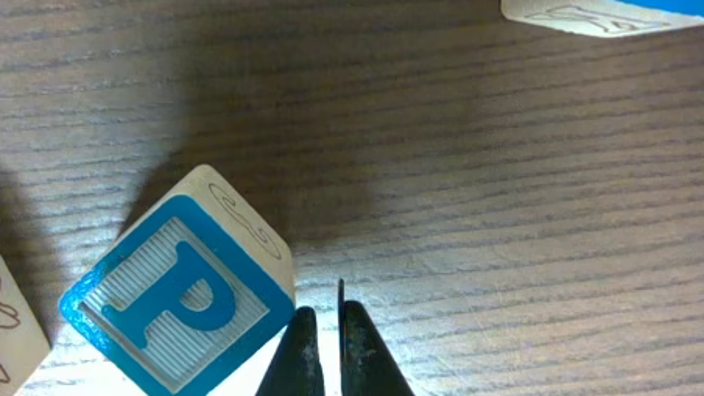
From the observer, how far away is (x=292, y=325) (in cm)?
8.6

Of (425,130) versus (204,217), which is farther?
(425,130)

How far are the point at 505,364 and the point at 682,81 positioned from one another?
0.257 feet

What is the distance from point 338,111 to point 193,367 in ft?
0.192

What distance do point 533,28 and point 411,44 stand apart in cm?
2.8

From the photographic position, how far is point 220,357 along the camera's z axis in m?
0.088

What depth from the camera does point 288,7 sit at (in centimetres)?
10.4

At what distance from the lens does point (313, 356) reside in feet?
0.248

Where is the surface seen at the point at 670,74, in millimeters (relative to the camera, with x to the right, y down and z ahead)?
(73, -29, 119)

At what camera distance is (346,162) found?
11.3 cm

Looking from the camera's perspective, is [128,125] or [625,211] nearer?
[128,125]

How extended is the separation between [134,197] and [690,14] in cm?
11.0

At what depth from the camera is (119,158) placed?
0.105 meters

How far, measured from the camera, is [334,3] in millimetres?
105

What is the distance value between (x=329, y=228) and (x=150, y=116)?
0.046 metres

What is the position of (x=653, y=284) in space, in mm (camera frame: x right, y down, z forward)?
(73, 21, 130)

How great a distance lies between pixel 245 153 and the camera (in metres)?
0.109

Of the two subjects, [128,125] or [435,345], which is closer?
[128,125]

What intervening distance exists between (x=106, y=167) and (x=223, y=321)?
1.78 inches

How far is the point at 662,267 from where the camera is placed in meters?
0.129

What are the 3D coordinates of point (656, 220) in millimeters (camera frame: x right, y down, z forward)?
(73, 5, 126)
